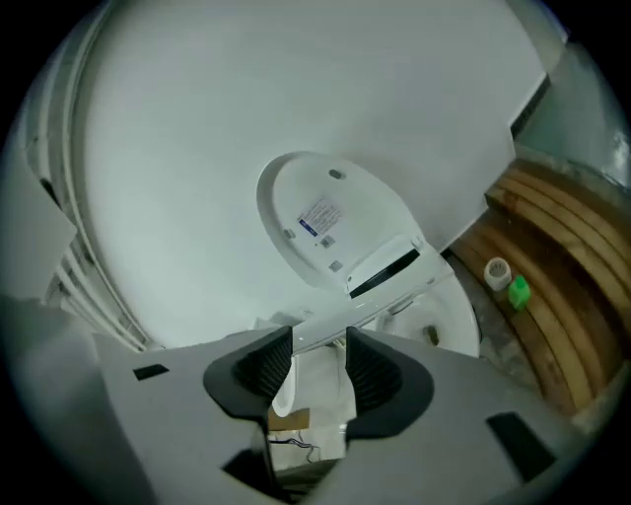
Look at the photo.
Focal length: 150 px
[request] Work out how far the lid located at column 331, row 222 is from the camera's viewpoint. Measure in millimetres. No need to be exact.
[reply] 494 millimeters
[request] Is it the case that point column 431, row 181 lies farther from the camera than point column 282, row 127?
[reply] yes
[request] Estimate the distance between the camera and point column 364, row 166. Measure in millimetres. No need to be exact.
[reply] 451 millimeters
